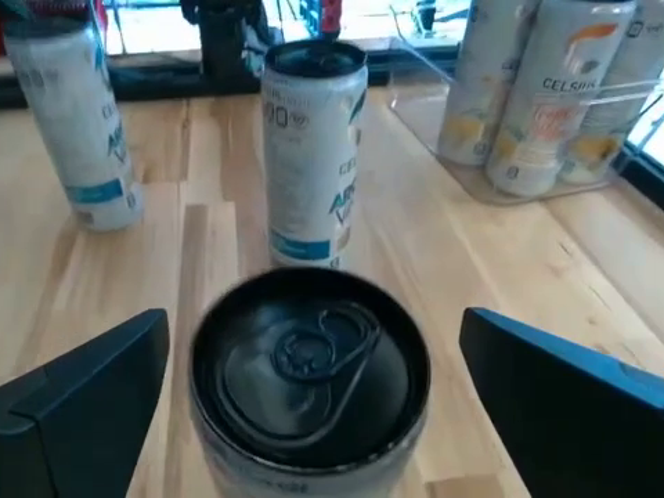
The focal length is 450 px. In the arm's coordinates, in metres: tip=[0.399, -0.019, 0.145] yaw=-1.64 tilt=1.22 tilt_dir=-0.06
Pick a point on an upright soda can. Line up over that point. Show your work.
Upright soda can: at (309, 363)
Spot straight below the gripper: (321, 324)
Error right in the picture ≈ -0.004 m
Error up in the picture ≈ -0.012 m
Picture right, in the arm's axes = (cos(yaw), sin(yaw)) = (cos(-1.64), sin(-1.64)) = (-0.069, -0.998)
Picture up, in the arm's axes = (-sin(yaw), cos(yaw)) = (0.998, -0.069)
Move = error right · picture right + error up · picture up = -0.004 · (-0.069, -0.998) + (-0.012) · (0.998, -0.069) = (-0.012, 0.005) m
Goal = tip + move = (0.399, -0.019) + (-0.012, 0.005) = (0.387, -0.014) m
Distance to move = √((-0.012)² + 0.005²) = 0.013 m
Lined up already (within 0.02 m)? 0.013 < 0.02, so yes
